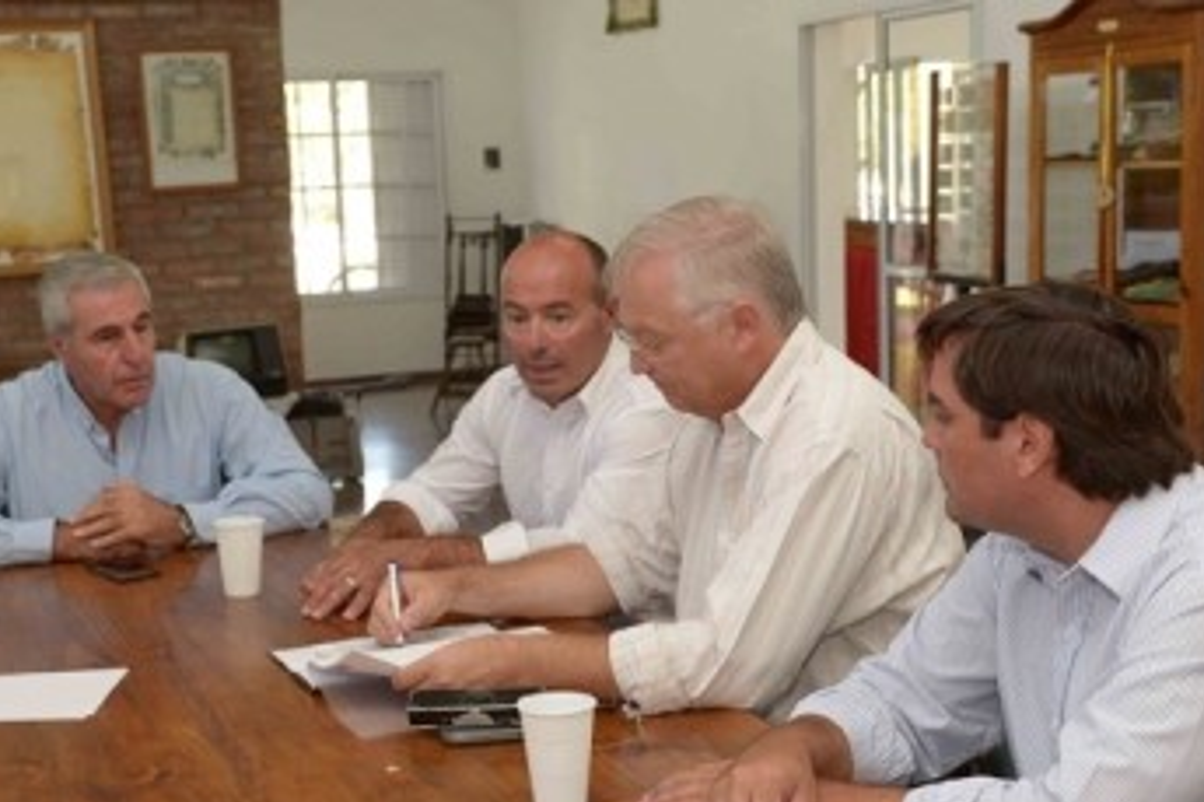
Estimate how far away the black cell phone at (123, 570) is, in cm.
294.4
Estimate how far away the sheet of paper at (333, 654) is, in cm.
222.2
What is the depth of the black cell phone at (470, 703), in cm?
196.1
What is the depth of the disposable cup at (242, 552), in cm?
271.9
